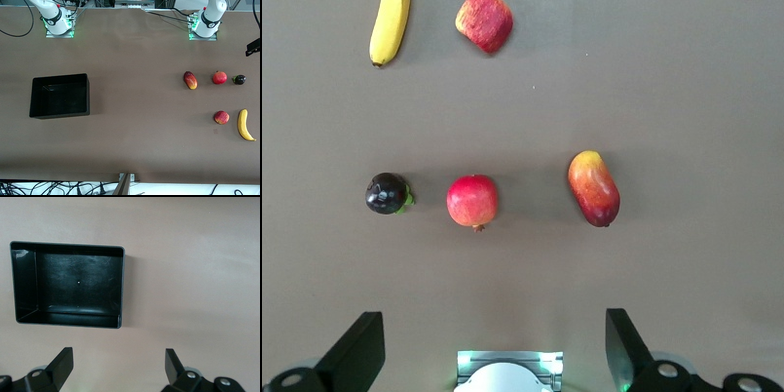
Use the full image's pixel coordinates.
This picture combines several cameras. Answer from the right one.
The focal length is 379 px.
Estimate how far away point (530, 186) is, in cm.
60.4
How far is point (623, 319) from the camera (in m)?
0.14
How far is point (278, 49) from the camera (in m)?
0.54
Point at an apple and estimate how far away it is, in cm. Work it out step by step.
Pixel: (483, 22)
Edge pixels: (463, 1), (508, 38)
Size in the image = sqrt((508 - 463)^2 + (38 - 1)^2) = 58 px
Physical size ≈ 7.3 cm
Distance = focal length * physical size / size in the image = 379 * 7.3 / 58 = 47.7 cm
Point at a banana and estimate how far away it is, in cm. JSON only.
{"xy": [392, 1], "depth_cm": 50.0}
